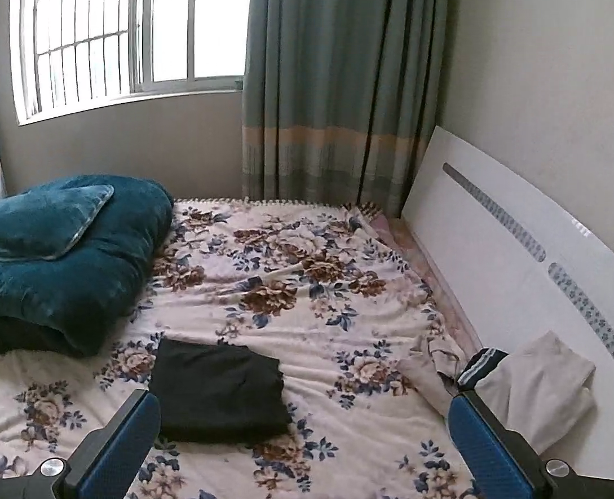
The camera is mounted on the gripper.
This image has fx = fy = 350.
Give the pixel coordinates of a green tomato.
I don't see any green tomato in this image.
Check: pixel (474, 247) nearer than 200 centimetres to camera? (Y/N)
Y
What distance separates pixel (43, 101) from the camera? [cm]
144.2 centimetres
Depth to the white headboard near (559, 305), please. [cm]
64.8 centimetres
